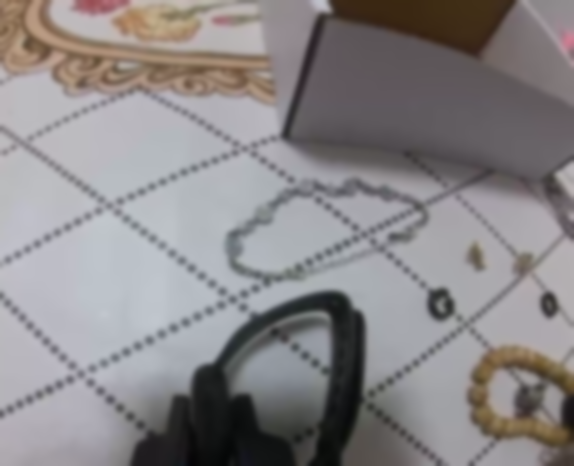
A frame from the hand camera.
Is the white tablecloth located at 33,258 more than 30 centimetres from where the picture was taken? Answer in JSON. {"result": false}
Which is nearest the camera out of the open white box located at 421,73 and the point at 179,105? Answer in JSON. {"result": "open white box located at 421,73"}
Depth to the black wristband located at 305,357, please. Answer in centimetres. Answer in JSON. {"result_cm": 13.6}
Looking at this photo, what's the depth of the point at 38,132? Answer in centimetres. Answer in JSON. {"result_cm": 15.0}
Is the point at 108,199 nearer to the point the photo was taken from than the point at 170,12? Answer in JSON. {"result": true}
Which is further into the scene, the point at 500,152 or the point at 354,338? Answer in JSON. {"result": "point at 500,152"}
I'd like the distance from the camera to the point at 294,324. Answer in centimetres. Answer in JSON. {"result_cm": 14.0}
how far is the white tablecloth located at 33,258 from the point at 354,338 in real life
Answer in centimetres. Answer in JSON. {"result_cm": 12.9}
